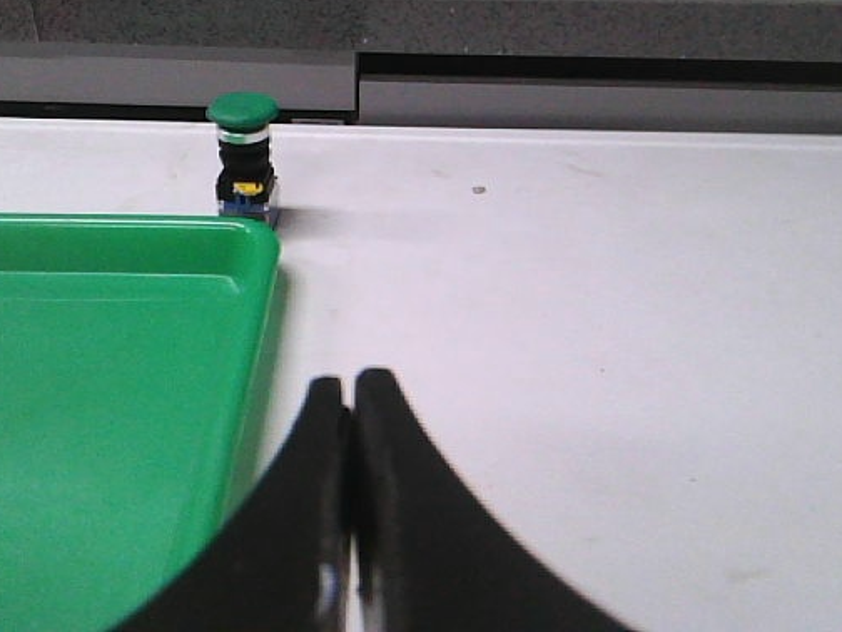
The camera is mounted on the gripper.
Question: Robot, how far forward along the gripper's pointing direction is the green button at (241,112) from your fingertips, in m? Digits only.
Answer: 0.328

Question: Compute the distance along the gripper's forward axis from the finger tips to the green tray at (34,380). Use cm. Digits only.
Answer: 22.4

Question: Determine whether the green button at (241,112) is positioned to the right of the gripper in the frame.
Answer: Nope.

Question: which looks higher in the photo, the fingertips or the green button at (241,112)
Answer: The green button at (241,112).

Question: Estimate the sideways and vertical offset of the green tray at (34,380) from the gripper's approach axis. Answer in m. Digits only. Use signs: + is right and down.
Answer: -0.143, 0.129

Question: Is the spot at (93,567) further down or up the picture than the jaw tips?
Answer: Down.

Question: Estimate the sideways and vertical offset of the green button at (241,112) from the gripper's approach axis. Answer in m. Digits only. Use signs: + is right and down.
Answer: -0.058, 0.032

